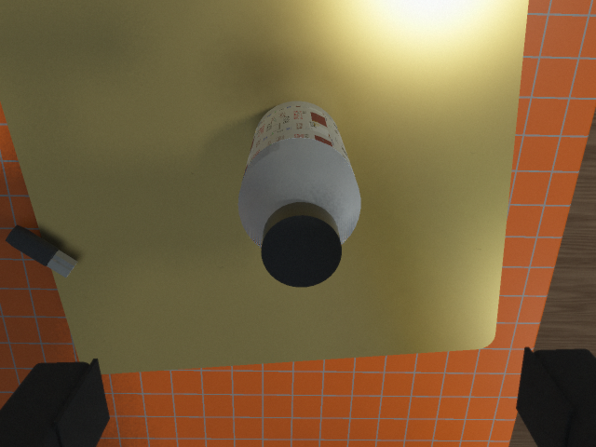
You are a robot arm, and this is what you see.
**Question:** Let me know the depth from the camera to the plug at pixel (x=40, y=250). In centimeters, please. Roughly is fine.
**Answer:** roughly 34 cm

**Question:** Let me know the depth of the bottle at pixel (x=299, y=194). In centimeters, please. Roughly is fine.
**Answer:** roughly 20 cm

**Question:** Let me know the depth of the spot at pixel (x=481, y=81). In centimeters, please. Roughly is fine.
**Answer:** roughly 31 cm

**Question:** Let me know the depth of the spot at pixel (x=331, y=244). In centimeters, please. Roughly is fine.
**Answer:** roughly 19 cm

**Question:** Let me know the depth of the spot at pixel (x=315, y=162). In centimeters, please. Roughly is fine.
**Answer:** roughly 22 cm

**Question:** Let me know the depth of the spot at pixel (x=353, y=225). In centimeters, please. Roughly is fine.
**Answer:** roughly 23 cm

